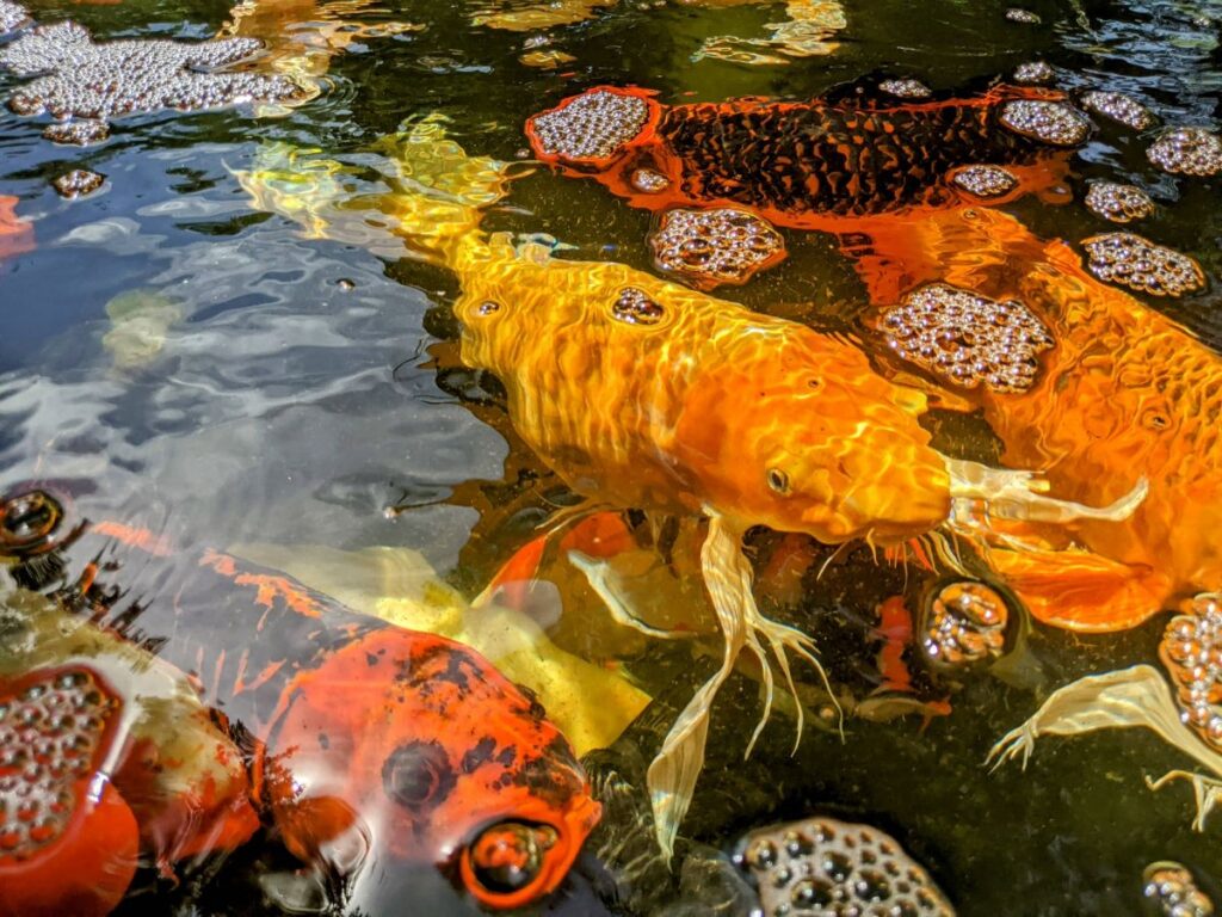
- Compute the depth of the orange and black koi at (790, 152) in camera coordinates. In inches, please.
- roughly 26.9 in
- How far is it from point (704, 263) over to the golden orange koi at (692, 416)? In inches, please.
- roughly 6.2 in
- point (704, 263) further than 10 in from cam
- yes
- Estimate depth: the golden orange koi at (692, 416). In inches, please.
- roughly 18.6 in
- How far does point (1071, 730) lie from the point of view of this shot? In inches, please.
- roughly 16.6 in
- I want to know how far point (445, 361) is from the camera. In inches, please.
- roughly 21.7 in
